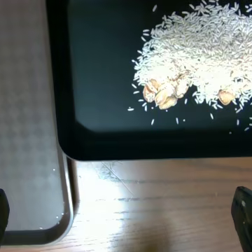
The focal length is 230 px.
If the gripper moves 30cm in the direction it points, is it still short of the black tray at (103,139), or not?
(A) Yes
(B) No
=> B
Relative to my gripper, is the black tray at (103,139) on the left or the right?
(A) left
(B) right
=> A
